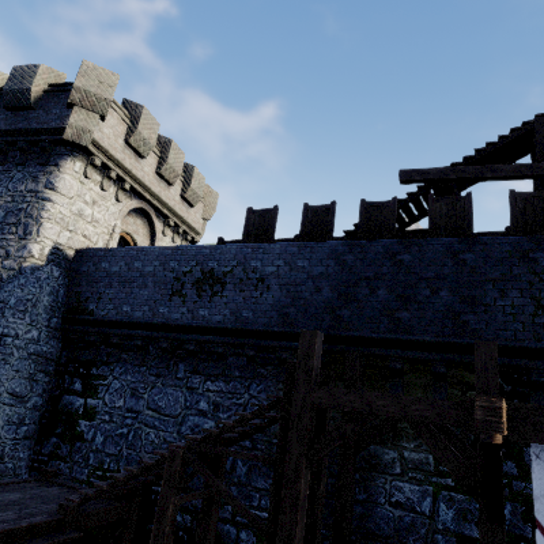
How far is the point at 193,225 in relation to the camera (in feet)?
79.3

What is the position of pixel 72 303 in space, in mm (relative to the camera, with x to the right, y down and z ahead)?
(-6883, 1006, 15733)

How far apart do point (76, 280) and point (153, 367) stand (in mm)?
4655

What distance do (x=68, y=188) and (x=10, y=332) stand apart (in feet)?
17.3

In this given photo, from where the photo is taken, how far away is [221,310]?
510 inches

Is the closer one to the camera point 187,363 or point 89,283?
point 187,363

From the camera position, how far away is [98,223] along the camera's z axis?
1765 cm

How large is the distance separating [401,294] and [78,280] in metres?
11.4

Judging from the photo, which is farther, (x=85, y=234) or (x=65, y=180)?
(x=85, y=234)

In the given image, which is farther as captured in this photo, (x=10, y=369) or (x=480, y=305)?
(x=10, y=369)

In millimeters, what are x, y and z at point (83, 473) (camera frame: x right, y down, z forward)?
(-5566, 5918, 13996)

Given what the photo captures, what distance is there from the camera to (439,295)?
10.4 m

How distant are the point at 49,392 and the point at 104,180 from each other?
7.98m

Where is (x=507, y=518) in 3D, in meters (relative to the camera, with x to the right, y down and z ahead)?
(4.79, 4.92, 9.09)

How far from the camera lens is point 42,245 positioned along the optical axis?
1526 cm

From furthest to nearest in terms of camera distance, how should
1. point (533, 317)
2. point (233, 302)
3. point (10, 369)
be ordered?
point (10, 369) → point (233, 302) → point (533, 317)

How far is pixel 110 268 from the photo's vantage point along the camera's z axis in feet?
50.7

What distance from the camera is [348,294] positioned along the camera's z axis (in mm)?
11380

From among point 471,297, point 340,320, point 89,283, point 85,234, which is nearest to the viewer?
point 471,297

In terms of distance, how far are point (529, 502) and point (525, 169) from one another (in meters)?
8.08

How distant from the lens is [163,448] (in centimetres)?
1305

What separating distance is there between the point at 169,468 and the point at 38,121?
13644 mm

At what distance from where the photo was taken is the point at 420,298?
10.5 meters
